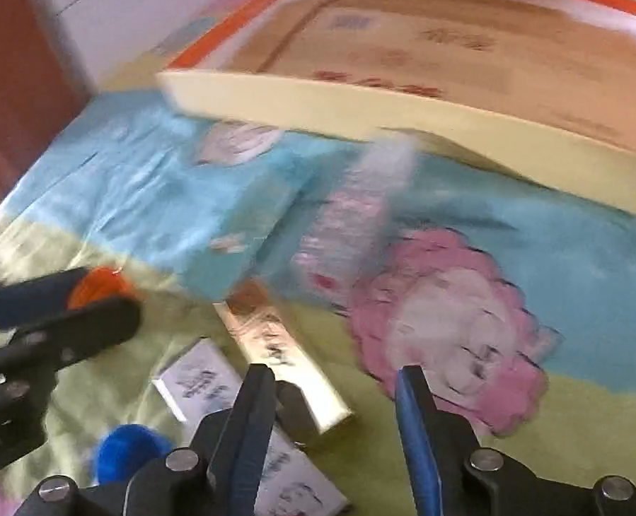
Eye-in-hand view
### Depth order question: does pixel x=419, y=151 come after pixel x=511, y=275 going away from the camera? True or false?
true

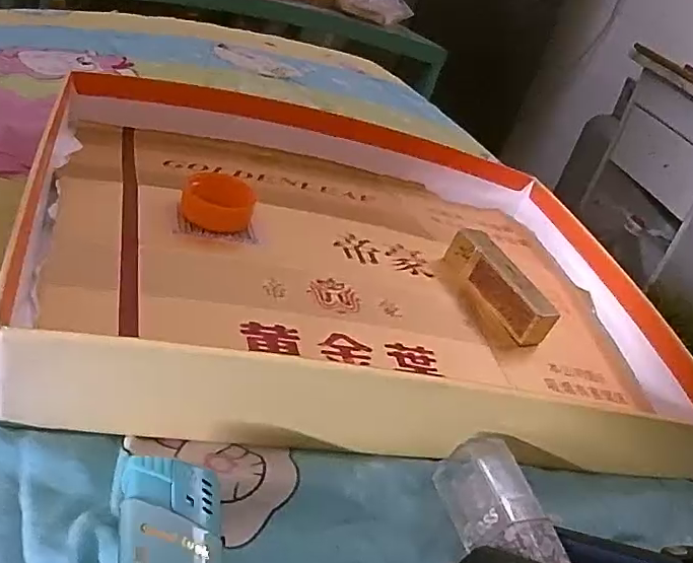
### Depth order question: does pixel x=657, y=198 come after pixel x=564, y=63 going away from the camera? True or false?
false

